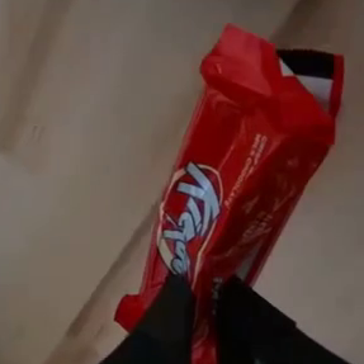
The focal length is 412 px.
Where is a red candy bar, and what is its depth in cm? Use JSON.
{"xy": [234, 201], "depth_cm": 8.3}
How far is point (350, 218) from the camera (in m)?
0.143
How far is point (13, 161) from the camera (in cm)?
17.1
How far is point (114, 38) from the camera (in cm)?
14.3
